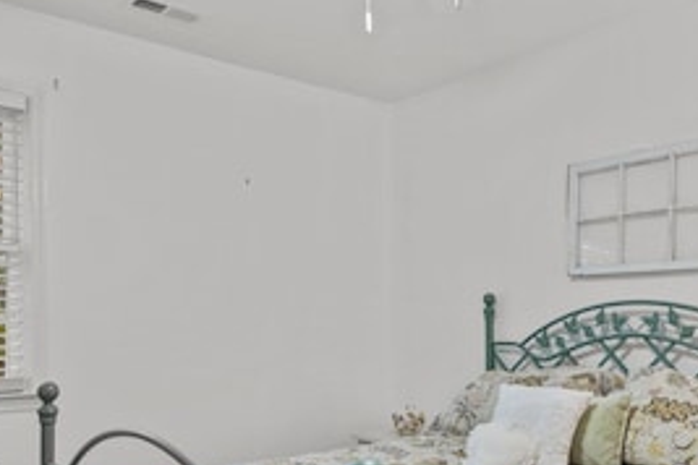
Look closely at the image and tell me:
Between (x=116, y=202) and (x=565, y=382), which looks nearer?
(x=565, y=382)

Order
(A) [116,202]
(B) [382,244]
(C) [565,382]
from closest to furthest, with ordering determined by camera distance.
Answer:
(C) [565,382] < (A) [116,202] < (B) [382,244]

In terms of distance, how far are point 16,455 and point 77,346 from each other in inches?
20.1

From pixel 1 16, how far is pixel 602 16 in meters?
2.48

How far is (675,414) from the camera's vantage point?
2396 millimetres

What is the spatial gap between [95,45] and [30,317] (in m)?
1.22

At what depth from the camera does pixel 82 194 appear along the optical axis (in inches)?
131

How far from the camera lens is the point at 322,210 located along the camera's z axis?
4.18 metres

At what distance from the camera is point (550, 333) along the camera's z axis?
3421 millimetres

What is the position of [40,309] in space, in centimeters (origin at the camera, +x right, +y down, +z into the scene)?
(-128, 34, 313)

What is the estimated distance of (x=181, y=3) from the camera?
128 inches

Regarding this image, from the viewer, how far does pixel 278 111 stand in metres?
4.06

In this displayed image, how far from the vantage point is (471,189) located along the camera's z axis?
13.0 feet

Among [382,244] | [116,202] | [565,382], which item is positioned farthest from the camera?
[382,244]

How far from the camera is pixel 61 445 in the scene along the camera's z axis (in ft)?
10.3

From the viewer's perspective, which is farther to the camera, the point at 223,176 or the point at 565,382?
the point at 223,176

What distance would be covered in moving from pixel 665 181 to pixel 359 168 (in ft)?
5.89

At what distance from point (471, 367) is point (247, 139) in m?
1.64

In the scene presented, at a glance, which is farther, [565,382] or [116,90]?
[116,90]

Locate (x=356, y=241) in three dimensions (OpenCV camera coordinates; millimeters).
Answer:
(51, 71, 4293)

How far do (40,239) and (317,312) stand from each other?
4.85ft

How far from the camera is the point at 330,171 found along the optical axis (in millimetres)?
4247

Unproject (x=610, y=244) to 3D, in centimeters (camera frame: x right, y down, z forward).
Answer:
(116, 6, 326)
